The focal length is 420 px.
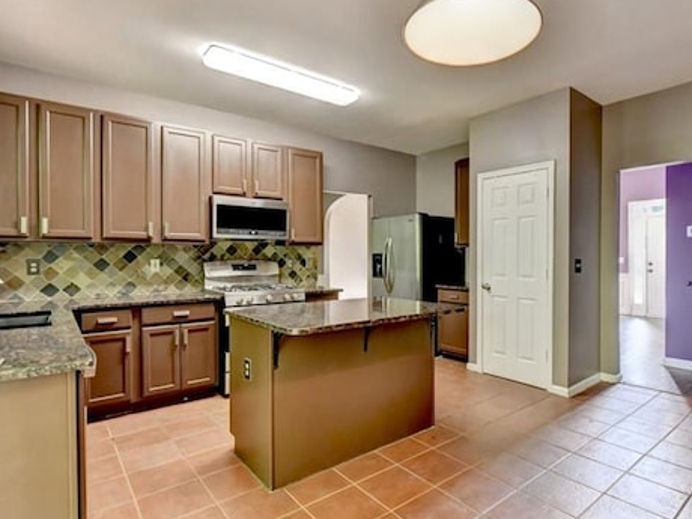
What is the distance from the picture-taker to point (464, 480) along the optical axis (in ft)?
7.64

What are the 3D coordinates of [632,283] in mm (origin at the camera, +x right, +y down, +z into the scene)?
(5462, 449, 7772)

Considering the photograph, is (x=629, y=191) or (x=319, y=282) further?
(x=629, y=191)

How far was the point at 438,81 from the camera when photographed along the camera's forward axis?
3451mm

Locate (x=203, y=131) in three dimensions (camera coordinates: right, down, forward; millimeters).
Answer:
(-1291, -1180, 3918)

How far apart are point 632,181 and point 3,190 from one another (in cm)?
908

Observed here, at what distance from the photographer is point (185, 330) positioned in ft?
11.8

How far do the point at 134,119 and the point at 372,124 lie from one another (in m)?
2.32

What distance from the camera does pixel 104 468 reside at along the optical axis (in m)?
2.59

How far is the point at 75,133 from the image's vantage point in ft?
11.0

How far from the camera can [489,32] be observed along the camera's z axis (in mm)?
1801

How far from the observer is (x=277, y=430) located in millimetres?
2299

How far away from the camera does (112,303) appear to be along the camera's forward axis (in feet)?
10.8

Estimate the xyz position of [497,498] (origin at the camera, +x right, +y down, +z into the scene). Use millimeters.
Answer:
(771, 1204, 2156)

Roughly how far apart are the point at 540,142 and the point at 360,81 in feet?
5.71

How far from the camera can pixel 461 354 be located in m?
4.84

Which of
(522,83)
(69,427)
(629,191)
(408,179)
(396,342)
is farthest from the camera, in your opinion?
(629,191)

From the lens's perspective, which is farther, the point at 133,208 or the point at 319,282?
the point at 319,282

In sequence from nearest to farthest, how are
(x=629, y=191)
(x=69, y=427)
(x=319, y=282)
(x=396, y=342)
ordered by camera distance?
1. (x=69, y=427)
2. (x=396, y=342)
3. (x=319, y=282)
4. (x=629, y=191)

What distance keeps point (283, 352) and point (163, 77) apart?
8.36 feet

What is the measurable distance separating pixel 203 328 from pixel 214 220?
3.19 feet

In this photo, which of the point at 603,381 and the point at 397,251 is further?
the point at 397,251

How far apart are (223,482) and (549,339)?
9.38ft
